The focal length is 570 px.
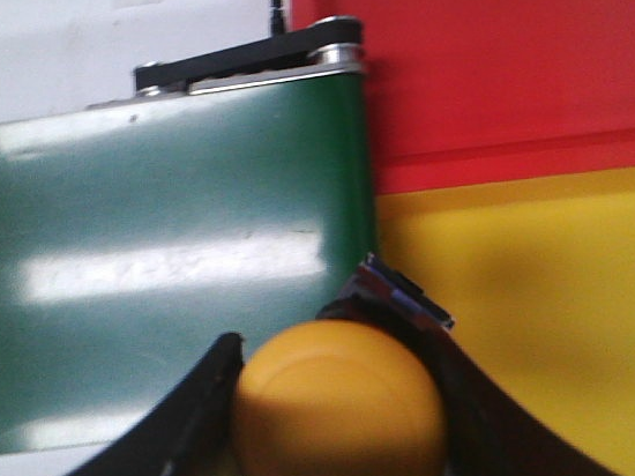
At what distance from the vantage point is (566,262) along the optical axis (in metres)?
0.315

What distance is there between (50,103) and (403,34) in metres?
0.213

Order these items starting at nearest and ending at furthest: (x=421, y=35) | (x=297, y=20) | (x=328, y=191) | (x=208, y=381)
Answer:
(x=208, y=381) < (x=328, y=191) < (x=297, y=20) < (x=421, y=35)

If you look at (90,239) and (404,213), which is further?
(404,213)

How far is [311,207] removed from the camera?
25.9 centimetres

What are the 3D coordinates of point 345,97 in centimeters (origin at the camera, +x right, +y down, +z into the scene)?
(1.3, -6.4, 25.9)

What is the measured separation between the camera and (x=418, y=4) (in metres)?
0.327

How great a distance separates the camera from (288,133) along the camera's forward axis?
26.0 centimetres

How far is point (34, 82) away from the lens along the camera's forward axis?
34.4 cm

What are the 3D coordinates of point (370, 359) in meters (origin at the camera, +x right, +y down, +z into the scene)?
(0.008, 0.019, 0.090)

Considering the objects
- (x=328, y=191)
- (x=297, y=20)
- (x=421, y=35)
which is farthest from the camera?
(x=421, y=35)

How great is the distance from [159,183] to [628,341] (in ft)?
0.854

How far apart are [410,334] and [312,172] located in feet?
0.522

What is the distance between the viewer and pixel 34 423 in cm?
26.5

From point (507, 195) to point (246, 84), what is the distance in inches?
6.10

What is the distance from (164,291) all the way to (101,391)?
0.053 meters

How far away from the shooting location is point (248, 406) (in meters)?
0.092

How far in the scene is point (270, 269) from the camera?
0.852 feet

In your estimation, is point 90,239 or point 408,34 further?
point 408,34

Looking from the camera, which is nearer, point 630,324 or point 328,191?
point 328,191

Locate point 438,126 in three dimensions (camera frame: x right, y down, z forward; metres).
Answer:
(0.069, -0.064, 0.323)

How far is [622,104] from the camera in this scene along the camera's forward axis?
12.40 inches

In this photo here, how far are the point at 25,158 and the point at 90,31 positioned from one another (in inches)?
4.51
